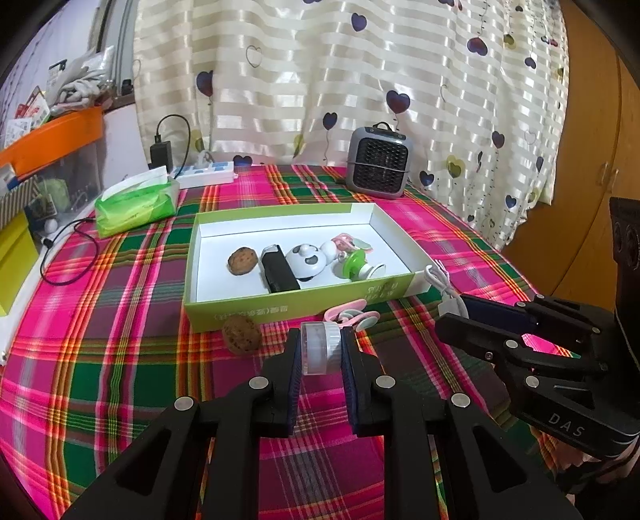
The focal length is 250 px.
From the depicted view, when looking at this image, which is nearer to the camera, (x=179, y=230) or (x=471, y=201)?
(x=179, y=230)

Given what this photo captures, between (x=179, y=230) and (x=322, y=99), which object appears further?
(x=322, y=99)

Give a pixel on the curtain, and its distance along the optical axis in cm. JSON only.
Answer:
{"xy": [360, 80], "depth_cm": 43.7}

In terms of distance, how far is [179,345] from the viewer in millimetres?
170

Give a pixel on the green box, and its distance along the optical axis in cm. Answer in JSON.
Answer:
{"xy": [279, 312], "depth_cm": 19.5}

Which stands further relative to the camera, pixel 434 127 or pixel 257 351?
pixel 434 127

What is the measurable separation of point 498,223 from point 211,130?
99.2 centimetres

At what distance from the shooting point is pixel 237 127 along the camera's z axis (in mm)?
450

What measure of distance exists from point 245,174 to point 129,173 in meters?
0.315

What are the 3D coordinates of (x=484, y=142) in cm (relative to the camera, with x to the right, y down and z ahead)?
(54.0, -42.4, 59.1)

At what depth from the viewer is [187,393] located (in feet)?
0.466

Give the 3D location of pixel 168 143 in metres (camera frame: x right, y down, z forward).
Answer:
(-0.298, -0.252, 0.370)

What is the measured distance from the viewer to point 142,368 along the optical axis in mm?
146

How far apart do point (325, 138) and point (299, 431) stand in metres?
0.576

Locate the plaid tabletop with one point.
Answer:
(119, 379)

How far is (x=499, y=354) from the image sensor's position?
0.095 metres

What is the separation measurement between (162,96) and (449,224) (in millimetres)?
644

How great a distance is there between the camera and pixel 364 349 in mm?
195

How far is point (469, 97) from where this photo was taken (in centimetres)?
47.4

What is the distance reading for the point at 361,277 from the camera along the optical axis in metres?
0.235
